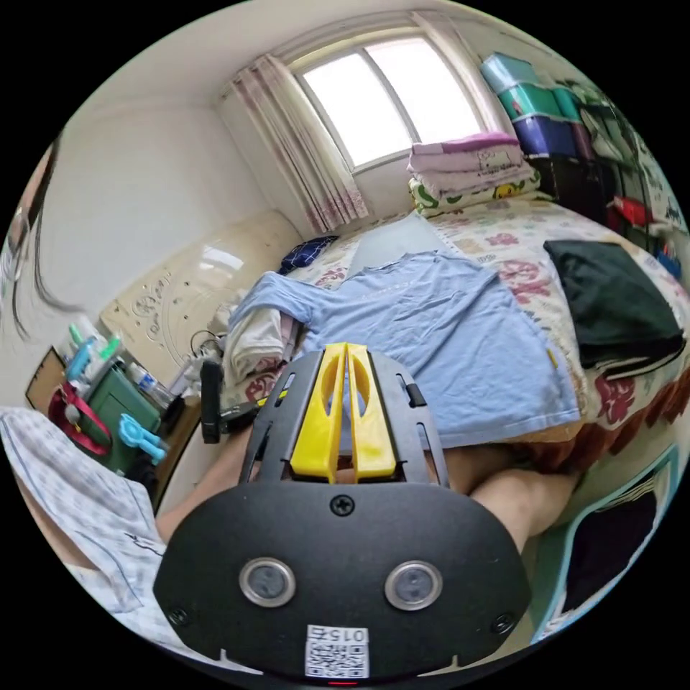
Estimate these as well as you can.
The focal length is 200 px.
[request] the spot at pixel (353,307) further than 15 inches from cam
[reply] yes
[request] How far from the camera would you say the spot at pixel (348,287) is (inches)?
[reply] Estimated at 31.3 inches.
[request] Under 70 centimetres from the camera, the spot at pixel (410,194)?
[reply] no
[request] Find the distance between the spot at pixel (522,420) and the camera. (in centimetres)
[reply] Depth: 21.9 centimetres.
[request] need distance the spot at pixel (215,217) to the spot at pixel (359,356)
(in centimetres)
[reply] It comes to 199.9 centimetres.
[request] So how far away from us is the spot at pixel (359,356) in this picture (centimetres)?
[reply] Somewhere near 10.7 centimetres.
